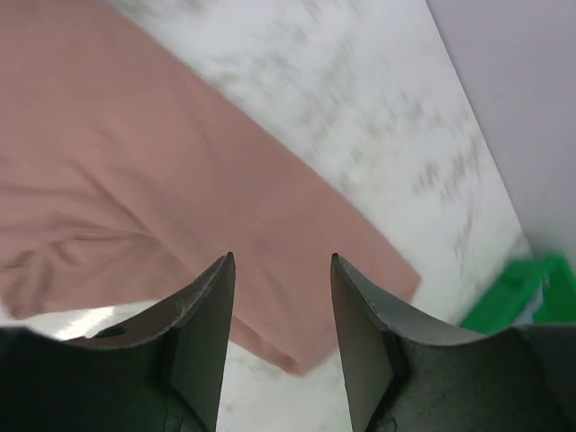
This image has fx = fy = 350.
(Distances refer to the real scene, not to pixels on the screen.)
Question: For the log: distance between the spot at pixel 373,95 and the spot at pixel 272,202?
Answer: About 6.8 inches, straight-line.

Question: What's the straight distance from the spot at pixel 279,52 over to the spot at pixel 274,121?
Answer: Just about 2.8 inches.

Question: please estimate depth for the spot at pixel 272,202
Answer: 14.6 inches or so.

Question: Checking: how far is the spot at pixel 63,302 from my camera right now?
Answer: Somewhere near 12.1 inches.

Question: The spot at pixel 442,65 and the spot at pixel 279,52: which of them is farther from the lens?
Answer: That would be the spot at pixel 442,65.

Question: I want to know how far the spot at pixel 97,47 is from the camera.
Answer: Estimated at 11.9 inches.

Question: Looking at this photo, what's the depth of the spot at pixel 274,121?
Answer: Estimated at 14.4 inches.

